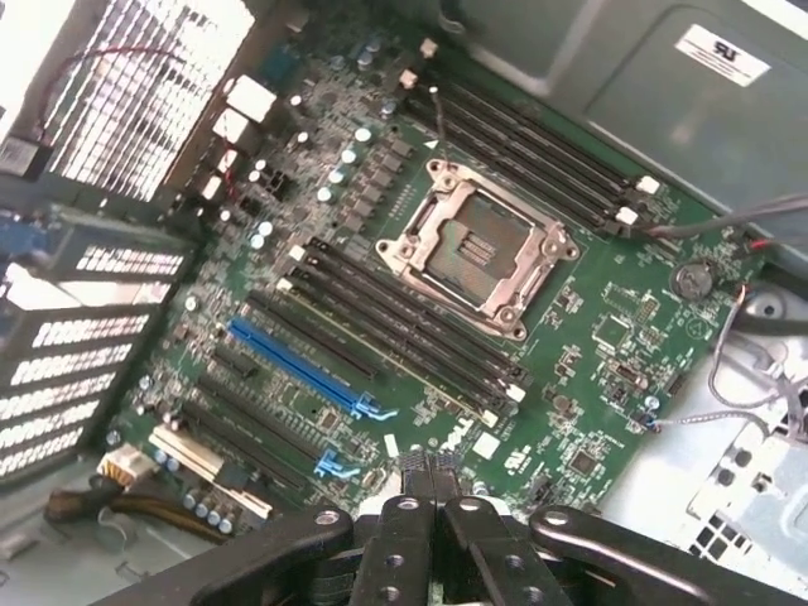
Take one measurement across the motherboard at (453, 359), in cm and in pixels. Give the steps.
True size: about 28.2 cm
Edges: (218, 210), (624, 467)
Size in pixels = sqrt((624 - 218)^2 + (467 - 210)^2) = 481 px
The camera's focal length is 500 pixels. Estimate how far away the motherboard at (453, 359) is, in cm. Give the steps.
Distance = focal length * true size / size in pixels = 500 * 28.2 / 481 = 29.3 cm
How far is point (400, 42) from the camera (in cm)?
29.0
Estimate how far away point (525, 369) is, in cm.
29.1
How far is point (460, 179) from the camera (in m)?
0.288
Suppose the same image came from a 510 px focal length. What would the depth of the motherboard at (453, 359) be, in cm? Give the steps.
Distance = focal length * true size / size in pixels = 510 * 28.2 / 481 = 29.9 cm
